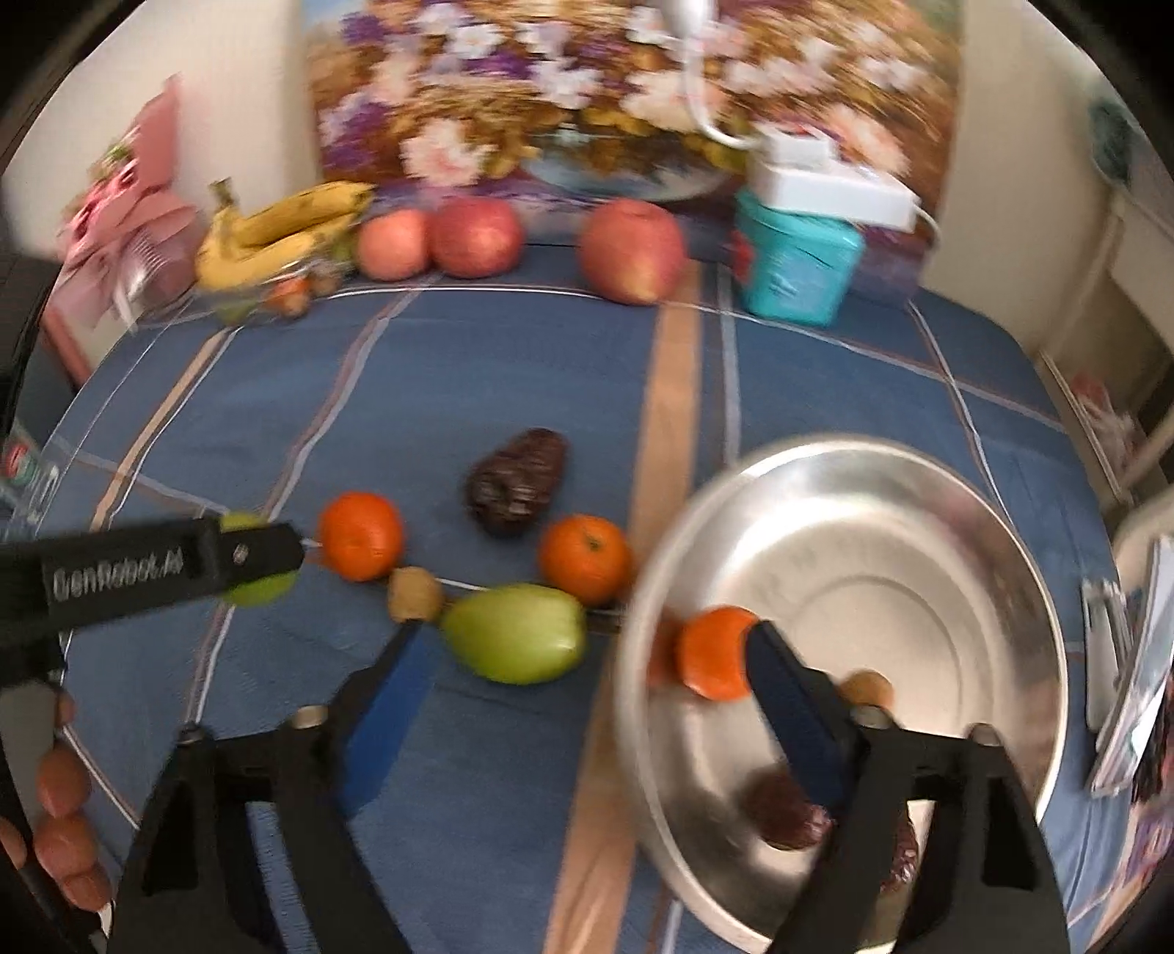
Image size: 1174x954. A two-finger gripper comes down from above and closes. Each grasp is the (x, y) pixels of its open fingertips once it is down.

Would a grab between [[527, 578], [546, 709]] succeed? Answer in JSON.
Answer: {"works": true}

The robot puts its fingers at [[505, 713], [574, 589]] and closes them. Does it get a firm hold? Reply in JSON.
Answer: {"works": true}

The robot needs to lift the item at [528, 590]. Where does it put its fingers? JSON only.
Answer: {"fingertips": [[513, 578], [519, 714]]}

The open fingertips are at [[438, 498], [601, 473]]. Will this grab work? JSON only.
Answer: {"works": true}

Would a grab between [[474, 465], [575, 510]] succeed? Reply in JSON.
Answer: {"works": true}

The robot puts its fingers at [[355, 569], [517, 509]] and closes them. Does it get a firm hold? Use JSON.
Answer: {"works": false, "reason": "finger_hits_object"}

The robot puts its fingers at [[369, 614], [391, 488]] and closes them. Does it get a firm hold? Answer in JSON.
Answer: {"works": true}

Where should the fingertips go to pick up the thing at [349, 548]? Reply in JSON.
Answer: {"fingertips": [[325, 594], [417, 501]]}

